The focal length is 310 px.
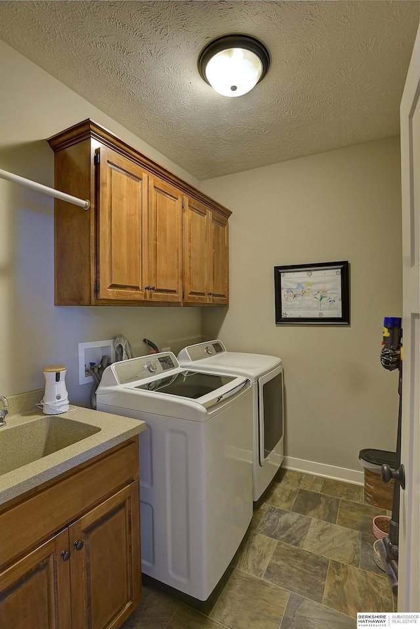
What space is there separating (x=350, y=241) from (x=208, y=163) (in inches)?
54.2

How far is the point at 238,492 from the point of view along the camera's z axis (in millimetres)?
1688

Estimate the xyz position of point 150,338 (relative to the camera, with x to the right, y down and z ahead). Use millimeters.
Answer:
(-465, 185, 2400)

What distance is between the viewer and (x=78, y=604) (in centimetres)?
108

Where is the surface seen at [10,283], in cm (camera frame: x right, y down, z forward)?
(-96, -15, 148)

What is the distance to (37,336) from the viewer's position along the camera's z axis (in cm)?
159

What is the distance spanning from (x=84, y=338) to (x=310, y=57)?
6.31ft

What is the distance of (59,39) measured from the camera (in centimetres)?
143

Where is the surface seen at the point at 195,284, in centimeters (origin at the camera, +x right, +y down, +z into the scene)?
(-12, -24, 240)

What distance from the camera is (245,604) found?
1464 mm

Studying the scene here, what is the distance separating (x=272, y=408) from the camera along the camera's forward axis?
2326mm

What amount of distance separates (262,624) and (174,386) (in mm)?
1126

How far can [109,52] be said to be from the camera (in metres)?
1.50

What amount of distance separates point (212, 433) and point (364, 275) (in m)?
1.76

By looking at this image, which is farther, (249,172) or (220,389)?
(249,172)

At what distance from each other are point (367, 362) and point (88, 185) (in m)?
2.27

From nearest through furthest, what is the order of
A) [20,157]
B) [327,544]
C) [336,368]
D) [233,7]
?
[233,7]
[20,157]
[327,544]
[336,368]

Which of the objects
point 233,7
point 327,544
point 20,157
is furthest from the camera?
point 327,544

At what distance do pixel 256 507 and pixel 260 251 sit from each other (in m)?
2.04

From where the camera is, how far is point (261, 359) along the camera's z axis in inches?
98.9

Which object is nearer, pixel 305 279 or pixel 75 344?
pixel 75 344

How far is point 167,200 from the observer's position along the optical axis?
2.08 m
